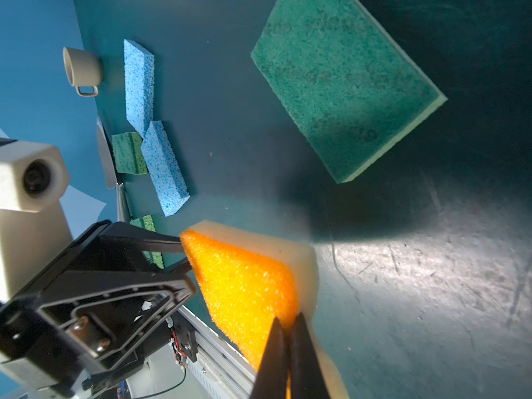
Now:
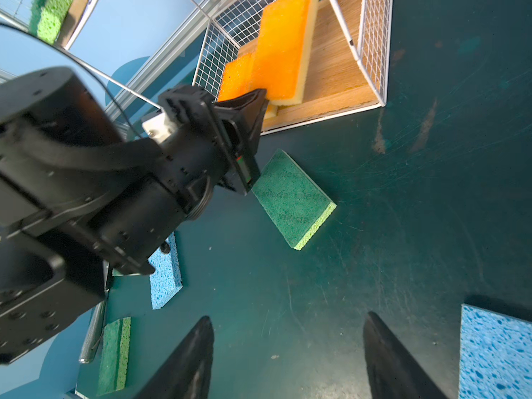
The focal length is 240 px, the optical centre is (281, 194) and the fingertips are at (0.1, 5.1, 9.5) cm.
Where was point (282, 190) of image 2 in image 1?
[317, 66]
